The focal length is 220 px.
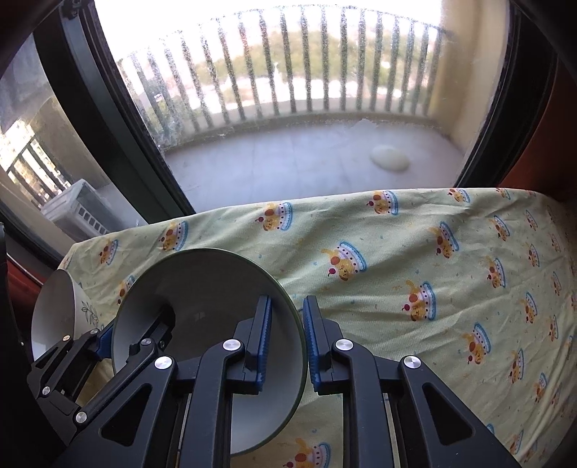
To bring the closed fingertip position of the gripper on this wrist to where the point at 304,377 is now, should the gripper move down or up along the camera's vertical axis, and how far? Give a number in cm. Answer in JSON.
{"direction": "down", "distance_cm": 2.5}

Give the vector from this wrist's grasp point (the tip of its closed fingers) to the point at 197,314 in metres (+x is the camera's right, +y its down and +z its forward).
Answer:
(-0.063, 0.011, 0.012)

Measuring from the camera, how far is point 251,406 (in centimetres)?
10.6

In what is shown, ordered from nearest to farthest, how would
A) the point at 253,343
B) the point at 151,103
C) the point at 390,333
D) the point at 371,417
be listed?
1. the point at 371,417
2. the point at 253,343
3. the point at 390,333
4. the point at 151,103

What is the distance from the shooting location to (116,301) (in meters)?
0.20

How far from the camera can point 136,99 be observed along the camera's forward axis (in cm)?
25.0

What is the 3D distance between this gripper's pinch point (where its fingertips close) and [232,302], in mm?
36

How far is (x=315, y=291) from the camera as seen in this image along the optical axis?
0.600ft

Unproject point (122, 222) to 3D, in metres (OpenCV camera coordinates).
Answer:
(-1.175, -0.175, 1.267)

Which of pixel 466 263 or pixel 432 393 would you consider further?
pixel 466 263

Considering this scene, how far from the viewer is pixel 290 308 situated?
0.11 m

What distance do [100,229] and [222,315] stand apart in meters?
1.47

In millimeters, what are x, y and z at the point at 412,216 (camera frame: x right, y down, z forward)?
(136, -33, 212)

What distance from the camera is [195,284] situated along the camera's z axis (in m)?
0.14

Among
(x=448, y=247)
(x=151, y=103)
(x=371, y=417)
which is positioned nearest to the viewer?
(x=371, y=417)

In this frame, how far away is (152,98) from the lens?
261mm

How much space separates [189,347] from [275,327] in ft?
0.24

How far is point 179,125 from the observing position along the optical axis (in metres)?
0.32

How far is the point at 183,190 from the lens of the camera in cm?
46.2

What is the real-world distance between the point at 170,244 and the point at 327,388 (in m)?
0.22

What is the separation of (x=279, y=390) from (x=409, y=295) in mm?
139

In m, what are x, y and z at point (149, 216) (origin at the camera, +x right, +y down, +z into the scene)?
(-0.293, -0.066, 0.406)

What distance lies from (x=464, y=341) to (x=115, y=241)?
0.42m

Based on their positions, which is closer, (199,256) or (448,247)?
(199,256)

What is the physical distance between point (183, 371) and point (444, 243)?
24.5cm

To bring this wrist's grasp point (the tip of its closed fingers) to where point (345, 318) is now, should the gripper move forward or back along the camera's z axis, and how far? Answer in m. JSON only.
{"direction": "forward", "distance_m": 0.042}

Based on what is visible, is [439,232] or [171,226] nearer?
[439,232]
